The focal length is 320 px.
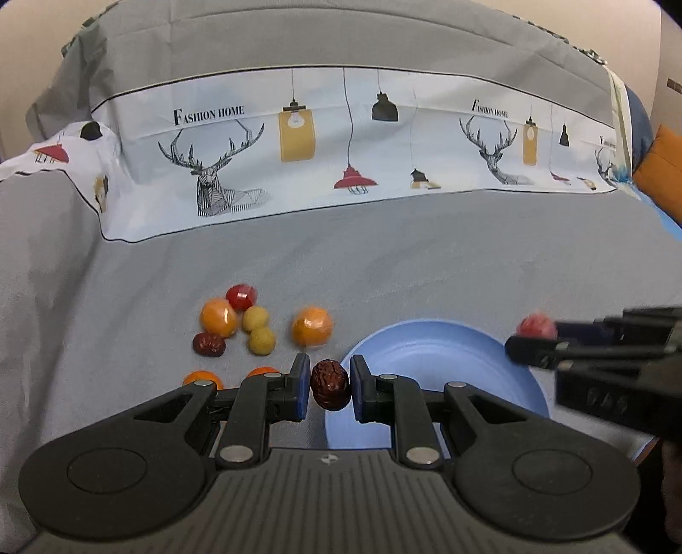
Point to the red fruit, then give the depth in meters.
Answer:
(536, 327), 0.172 meters

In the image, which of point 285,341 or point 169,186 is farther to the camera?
point 169,186

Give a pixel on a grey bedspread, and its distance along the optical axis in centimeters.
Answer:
[426, 264], 40.4 centimeters

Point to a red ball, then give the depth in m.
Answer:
[241, 296], 0.326 m

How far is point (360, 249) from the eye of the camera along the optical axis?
16.68 inches

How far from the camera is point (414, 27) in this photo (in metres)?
0.47

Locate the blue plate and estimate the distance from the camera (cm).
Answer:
[426, 354], 29.8 cm

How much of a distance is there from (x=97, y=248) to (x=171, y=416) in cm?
42.3

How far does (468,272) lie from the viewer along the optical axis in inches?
15.67

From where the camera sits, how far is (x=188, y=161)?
50.0 centimetres

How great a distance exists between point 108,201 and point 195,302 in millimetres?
282

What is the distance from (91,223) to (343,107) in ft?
1.53

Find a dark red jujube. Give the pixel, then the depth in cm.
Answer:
(330,385), 13.0 cm

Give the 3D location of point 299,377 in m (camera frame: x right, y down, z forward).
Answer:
(-0.012, 0.034, 0.114)

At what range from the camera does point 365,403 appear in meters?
0.10

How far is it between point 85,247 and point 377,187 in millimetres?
487

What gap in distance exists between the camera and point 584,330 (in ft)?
0.51

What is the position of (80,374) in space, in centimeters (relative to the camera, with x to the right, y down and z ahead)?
(-26.8, 9.4, 24.8)

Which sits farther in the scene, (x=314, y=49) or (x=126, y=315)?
(x=314, y=49)

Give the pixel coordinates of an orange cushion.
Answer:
(661,166)

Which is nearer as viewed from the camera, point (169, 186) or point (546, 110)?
point (169, 186)

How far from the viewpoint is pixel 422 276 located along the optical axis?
1.274ft

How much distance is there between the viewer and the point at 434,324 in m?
0.30
